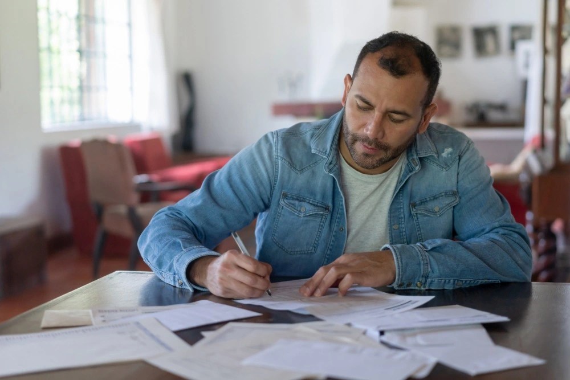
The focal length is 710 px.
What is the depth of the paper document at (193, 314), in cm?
121.3
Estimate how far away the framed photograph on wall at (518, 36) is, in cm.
790.6
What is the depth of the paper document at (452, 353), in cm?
105.3
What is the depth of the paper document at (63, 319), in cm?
120.1
